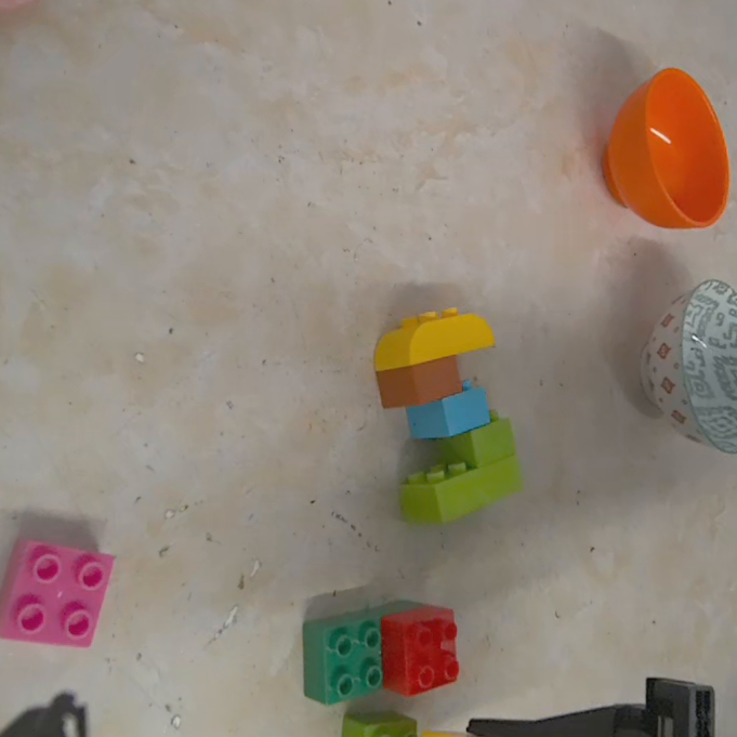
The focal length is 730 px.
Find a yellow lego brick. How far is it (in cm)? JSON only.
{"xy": [433, 334], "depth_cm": 37.7}
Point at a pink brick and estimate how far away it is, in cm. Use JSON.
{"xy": [51, 595], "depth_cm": 26.2}
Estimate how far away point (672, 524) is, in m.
0.54
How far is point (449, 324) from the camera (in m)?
0.38
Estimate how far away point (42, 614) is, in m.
0.26
